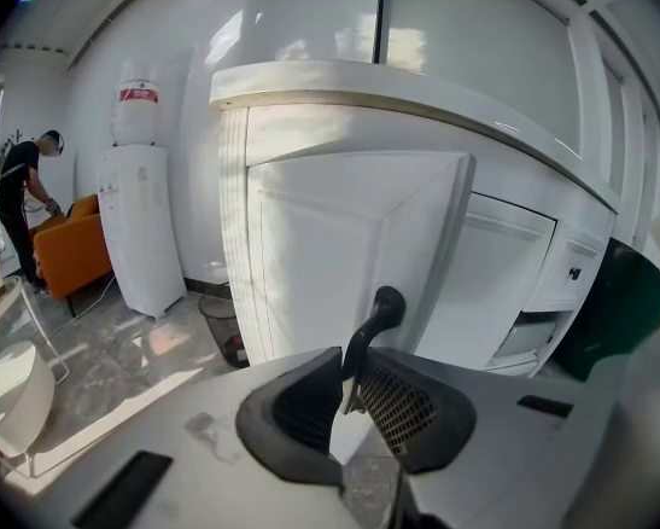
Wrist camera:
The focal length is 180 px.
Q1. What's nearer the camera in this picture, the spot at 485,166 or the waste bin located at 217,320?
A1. spot at 485,166

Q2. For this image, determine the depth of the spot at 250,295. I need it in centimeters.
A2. 34.6

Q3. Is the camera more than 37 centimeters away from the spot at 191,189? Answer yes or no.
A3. Yes

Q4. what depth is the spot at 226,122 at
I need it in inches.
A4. 8.9

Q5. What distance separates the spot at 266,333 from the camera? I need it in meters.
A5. 0.375

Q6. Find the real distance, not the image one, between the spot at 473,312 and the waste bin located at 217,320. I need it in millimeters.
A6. 681

